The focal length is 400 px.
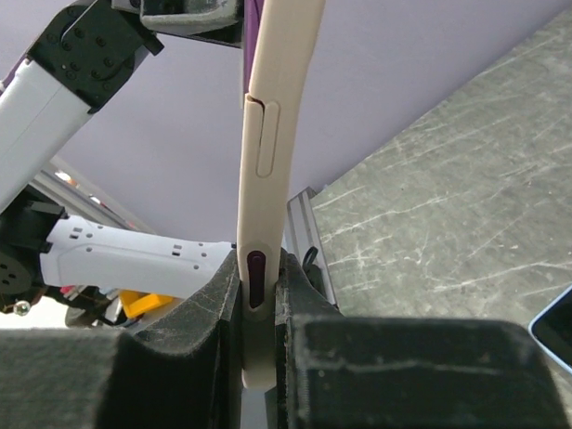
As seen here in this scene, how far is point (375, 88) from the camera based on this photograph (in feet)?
2.13

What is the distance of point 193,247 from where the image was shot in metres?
0.44

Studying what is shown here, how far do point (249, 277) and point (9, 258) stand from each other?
36.0 centimetres

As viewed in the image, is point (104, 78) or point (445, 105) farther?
point (445, 105)

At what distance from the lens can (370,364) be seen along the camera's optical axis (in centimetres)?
3.2

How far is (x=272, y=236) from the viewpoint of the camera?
0.11 metres

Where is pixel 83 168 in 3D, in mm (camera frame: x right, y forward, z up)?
(-358, 704, 81)

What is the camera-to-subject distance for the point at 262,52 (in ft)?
0.29

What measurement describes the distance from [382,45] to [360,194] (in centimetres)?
23.0

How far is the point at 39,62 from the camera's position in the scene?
0.897ft

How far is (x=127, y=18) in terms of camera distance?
10.08 inches

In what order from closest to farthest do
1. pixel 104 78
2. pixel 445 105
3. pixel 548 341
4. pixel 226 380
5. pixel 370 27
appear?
pixel 226 380 → pixel 104 78 → pixel 548 341 → pixel 370 27 → pixel 445 105

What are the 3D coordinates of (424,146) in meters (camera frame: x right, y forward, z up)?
(0.208, 0.605, 0.102)

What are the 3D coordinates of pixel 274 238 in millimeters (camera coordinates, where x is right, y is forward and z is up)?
(-3, 107, -6)

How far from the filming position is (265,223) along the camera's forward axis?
10.5 cm

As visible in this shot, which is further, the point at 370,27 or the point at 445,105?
the point at 445,105

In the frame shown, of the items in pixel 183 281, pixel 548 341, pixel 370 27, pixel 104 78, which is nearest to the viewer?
pixel 104 78

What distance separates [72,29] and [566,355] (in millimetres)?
430

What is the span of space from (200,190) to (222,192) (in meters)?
0.04

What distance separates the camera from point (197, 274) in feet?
1.38

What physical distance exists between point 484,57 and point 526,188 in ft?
0.95

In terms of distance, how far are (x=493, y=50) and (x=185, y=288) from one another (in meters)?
0.58
